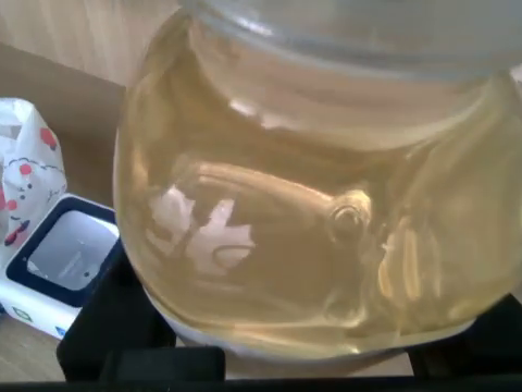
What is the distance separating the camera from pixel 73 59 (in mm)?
596

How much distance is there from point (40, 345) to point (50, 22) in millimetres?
518

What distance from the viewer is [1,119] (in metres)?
0.405

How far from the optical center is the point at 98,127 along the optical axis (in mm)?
544

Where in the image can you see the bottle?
[323, 207]

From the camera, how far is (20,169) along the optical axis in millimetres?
367

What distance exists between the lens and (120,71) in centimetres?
56.1

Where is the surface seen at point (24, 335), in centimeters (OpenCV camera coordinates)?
(-22.2, 13.1, 32.1)

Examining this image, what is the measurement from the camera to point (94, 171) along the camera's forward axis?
1.567ft

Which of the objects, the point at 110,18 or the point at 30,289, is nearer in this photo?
the point at 30,289

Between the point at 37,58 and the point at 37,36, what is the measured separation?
4.4cm

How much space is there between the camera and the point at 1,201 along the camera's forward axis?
16.49 inches

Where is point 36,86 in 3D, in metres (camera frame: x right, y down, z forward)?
(-0.394, -0.192, 0.601)

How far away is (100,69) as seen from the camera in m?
0.579

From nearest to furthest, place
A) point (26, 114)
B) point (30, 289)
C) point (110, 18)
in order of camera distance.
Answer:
point (30, 289)
point (26, 114)
point (110, 18)

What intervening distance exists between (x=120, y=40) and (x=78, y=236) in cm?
33.3

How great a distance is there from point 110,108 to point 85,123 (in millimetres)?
55
